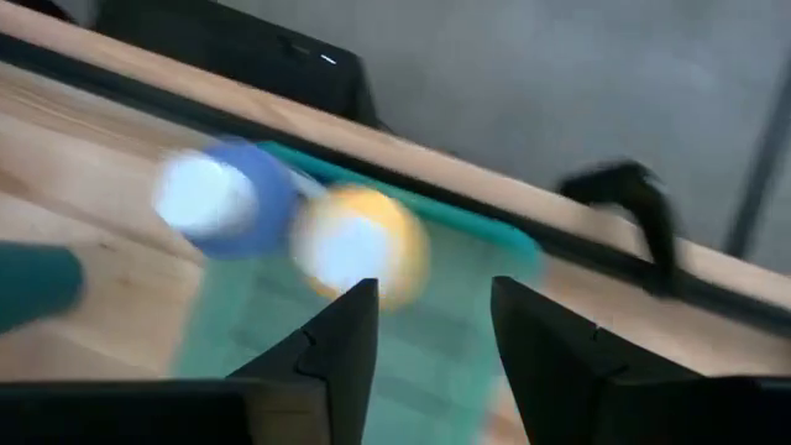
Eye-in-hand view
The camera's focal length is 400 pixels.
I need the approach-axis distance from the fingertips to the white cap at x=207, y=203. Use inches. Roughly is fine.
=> 1 in
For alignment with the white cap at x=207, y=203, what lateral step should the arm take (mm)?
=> 75 mm left
